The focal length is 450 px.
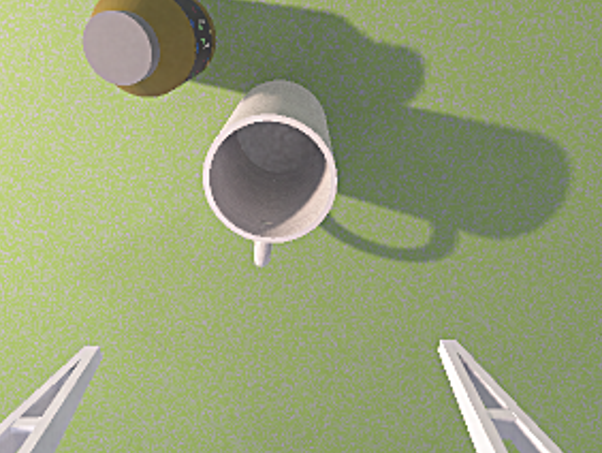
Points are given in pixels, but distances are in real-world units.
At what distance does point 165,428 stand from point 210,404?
61 millimetres

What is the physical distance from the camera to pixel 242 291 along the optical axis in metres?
0.382

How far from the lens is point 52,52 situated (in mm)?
305

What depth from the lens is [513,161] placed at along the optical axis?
1.094 feet

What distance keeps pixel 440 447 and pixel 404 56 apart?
0.388 m

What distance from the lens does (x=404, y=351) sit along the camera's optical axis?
409mm

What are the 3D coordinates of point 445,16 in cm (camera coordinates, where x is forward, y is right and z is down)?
(29.5, 9.1, -13.1)

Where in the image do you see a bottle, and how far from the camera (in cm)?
(148,39), 20.3 cm

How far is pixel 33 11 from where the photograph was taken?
295 mm

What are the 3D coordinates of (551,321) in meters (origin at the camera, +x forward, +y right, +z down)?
(0.394, 0.221, 0.084)

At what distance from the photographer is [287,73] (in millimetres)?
309

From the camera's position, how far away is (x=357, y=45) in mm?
302

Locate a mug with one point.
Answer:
[272,167]

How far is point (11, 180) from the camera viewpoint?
0.342m

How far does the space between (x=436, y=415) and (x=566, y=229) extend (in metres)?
0.219
